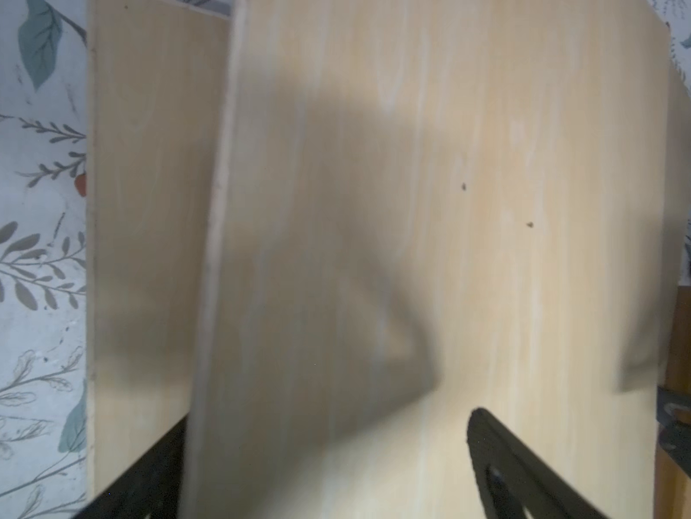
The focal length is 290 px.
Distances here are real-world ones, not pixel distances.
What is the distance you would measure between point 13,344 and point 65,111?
0.11 m

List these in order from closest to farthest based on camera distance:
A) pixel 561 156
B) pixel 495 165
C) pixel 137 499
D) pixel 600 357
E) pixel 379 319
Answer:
1. pixel 137 499
2. pixel 379 319
3. pixel 495 165
4. pixel 561 156
5. pixel 600 357

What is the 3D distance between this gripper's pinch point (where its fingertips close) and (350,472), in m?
0.01

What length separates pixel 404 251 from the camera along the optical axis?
3.83 inches

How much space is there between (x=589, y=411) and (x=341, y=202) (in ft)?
0.58

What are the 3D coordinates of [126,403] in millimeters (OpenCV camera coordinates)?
(-87, 53, 112)

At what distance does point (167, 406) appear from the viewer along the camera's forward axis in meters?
0.12

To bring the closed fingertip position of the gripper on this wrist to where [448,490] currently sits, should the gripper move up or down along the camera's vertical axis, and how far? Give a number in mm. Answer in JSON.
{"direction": "down", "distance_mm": 32}

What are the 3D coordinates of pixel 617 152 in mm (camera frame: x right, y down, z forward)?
(154, -57, 171)

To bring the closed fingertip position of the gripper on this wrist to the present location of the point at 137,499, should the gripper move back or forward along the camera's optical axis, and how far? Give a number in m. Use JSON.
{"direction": "back", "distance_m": 0.033}

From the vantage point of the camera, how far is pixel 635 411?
0.628 feet

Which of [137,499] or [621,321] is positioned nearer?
[137,499]

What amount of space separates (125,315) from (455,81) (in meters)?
0.15

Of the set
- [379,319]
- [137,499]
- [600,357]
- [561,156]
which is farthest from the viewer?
[600,357]

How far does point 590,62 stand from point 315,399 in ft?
0.66

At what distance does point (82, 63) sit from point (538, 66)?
0.21 meters

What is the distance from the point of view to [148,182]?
0.12 meters

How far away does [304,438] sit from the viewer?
0.08 metres

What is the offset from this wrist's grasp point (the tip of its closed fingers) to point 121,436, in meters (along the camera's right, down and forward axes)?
(-0.085, 0.015, 0.016)

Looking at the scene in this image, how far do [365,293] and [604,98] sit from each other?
0.17 metres

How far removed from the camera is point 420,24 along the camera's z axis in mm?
97

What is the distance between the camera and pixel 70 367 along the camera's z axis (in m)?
0.14

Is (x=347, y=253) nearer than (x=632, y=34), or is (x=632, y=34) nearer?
(x=347, y=253)

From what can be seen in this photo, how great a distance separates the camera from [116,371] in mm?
111

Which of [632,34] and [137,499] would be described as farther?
[632,34]

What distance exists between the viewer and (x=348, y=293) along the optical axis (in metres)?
0.09

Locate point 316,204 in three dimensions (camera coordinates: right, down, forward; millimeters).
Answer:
(-8, -15, 82)
